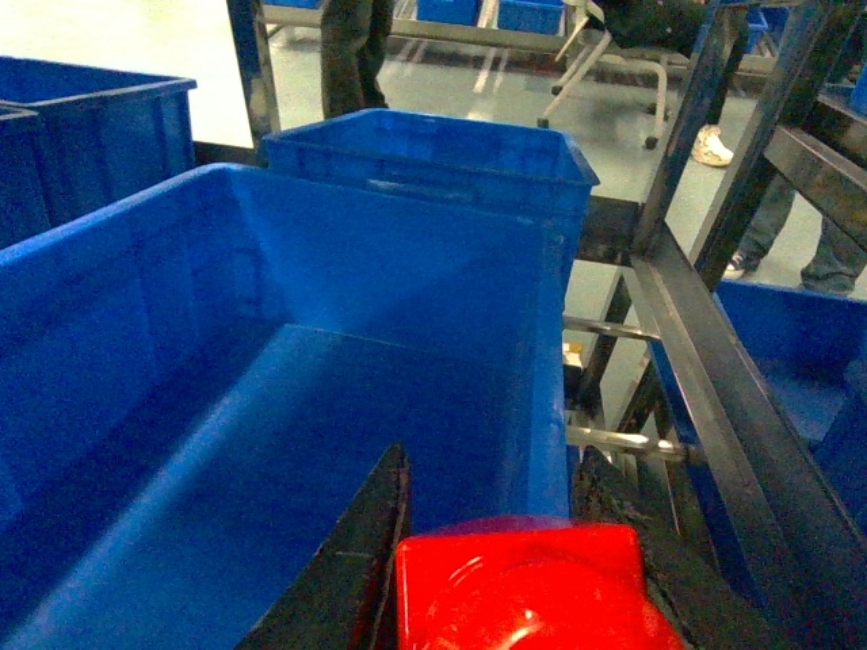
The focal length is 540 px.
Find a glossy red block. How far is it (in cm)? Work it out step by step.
Position in the image: (522, 589)
Edge pixels: (397, 586), (645, 586)
Span in the image = 645 - 397 = 248 px
Actual span ≈ 3.2 cm
Depth = focal length * actual span / span in the image = 540 * 3.2 / 248 = 7.0 cm
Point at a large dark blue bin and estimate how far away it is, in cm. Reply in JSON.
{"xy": [205, 405], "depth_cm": 46.1}
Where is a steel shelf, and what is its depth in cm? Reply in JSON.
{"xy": [705, 393], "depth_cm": 56.2}
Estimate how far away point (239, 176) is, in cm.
50.1
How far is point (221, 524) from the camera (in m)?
0.370
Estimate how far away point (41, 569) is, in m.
0.327
